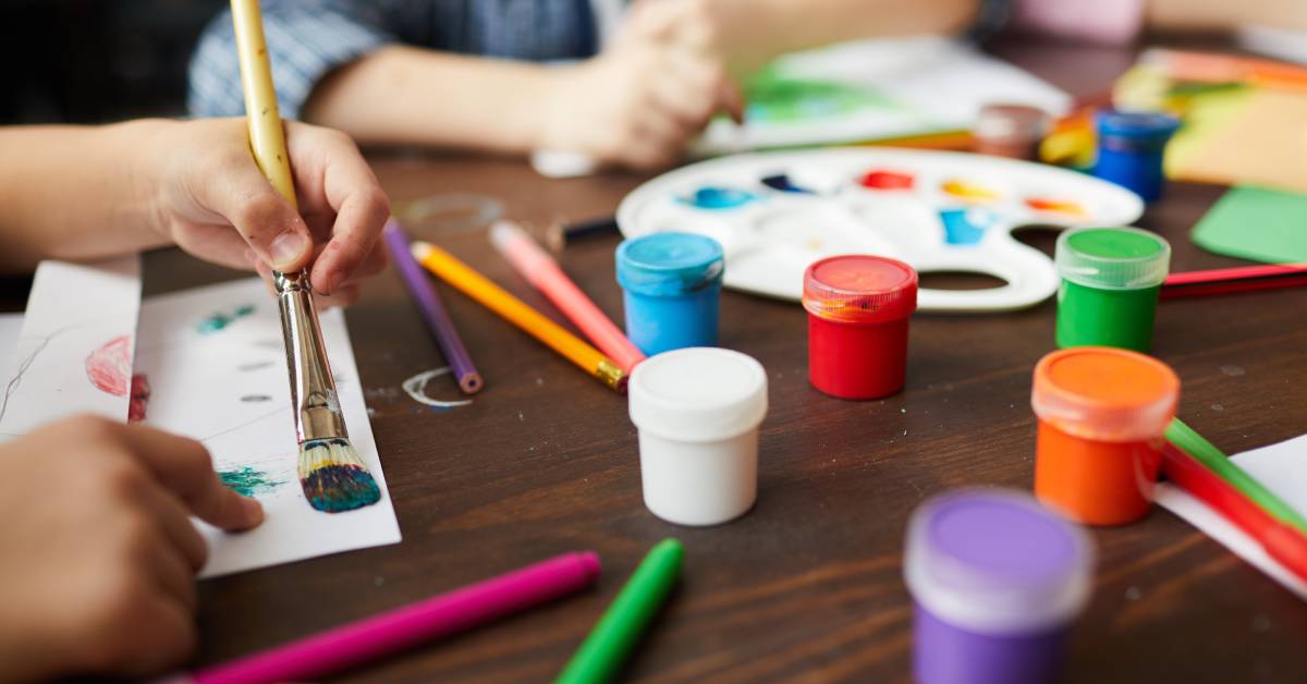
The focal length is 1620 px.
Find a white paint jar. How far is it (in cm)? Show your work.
Location: (698, 431)
Edges: (698, 346), (699, 523)
Size in pixels = sqrt((699 - 698)^2 + (523 - 346)^2) = 177 px
Real size: about 4.3 cm
Depth = focal length * real size / size in pixels = 1620 * 4.3 / 177 = 39.4 cm
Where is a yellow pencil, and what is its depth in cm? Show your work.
Location: (518, 314)
Edges: (414, 243), (623, 382)
Size in pixels = sqrt((623 - 414)^2 + (382 - 243)^2) = 251 px
Real size: about 7.8 cm
Depth = focal length * real size / size in pixels = 1620 * 7.8 / 251 = 50.3 cm
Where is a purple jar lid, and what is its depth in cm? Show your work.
Location: (998, 561)
Edges: (907, 542), (1091, 581)
Size in pixels = sqrt((1091 - 907)^2 + (581 - 542)^2) = 188 px
Real size: about 3.8 cm
Depth = focal length * real size / size in pixels = 1620 * 3.8 / 188 = 32.7 cm
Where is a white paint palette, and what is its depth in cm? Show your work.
Location: (880, 215)
Edges: (617, 210), (1131, 222)
Size in pixels = sqrt((1131 - 617)^2 + (222 - 210)^2) = 514 px
Real size: about 17.9 cm
Depth = focal length * real size / size in pixels = 1620 * 17.9 / 514 = 56.4 cm
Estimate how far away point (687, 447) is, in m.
0.389
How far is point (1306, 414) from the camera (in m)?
0.428
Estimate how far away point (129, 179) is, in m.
0.505
